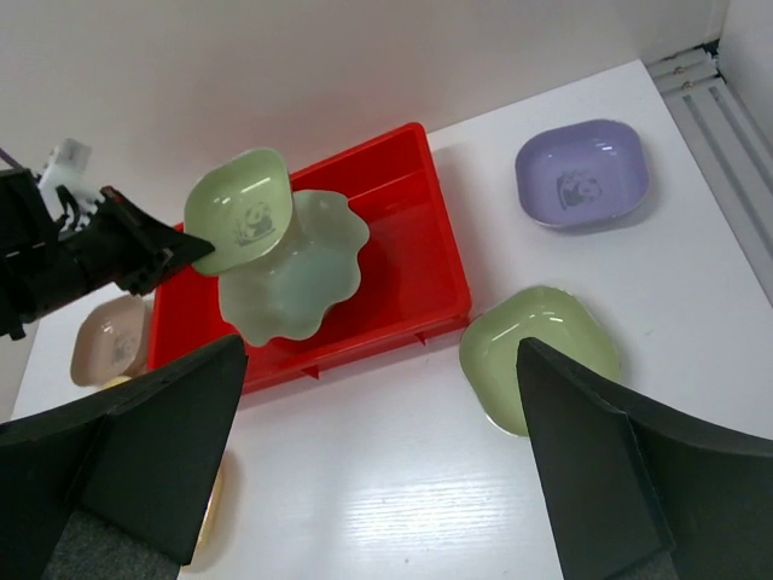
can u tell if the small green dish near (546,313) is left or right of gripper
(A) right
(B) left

A

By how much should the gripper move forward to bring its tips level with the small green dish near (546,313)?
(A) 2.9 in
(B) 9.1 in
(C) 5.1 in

B

